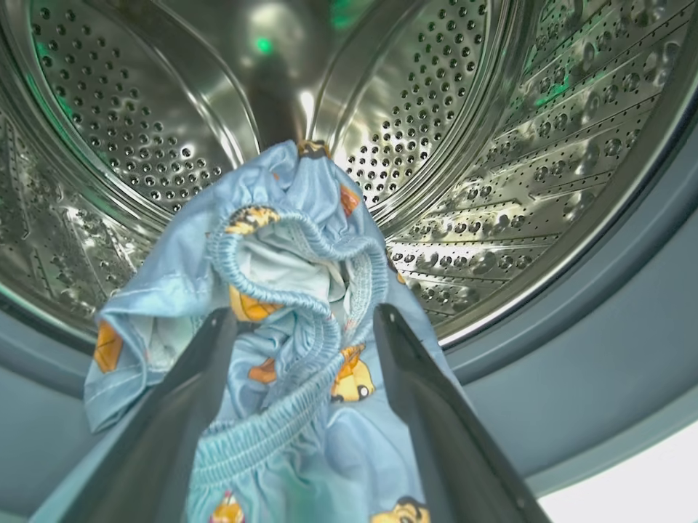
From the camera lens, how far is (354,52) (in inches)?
13.59

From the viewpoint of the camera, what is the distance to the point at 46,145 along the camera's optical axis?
1.093 feet

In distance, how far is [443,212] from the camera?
1.403ft

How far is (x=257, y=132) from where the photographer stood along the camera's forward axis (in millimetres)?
373

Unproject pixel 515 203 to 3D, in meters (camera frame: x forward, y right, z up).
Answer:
(0.358, 0.158, 0.056)

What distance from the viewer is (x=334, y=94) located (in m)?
0.362

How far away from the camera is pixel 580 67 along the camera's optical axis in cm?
30.6

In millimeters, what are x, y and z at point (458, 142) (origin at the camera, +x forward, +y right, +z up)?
(430, 127, 140)

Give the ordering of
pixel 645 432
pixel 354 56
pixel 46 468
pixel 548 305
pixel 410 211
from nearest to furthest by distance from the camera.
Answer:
pixel 46 468 → pixel 645 432 → pixel 548 305 → pixel 354 56 → pixel 410 211

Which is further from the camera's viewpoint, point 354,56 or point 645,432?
point 354,56

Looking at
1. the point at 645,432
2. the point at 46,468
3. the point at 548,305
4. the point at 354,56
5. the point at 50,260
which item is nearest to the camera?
the point at 46,468

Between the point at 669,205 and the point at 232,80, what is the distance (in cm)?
34.8

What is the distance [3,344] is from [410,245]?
0.373 meters

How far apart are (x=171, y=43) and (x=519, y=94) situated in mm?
348

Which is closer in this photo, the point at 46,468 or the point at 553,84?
the point at 46,468

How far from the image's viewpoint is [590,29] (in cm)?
29.2

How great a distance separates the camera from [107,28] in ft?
1.011

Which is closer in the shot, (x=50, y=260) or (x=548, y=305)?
(x=548, y=305)

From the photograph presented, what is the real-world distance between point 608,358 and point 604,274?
4.0 centimetres

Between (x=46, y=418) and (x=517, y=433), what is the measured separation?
0.189m

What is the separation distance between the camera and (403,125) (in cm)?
41.4

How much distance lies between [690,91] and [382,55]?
270 millimetres

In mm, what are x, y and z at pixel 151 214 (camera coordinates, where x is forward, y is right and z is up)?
(414, -240, 57)
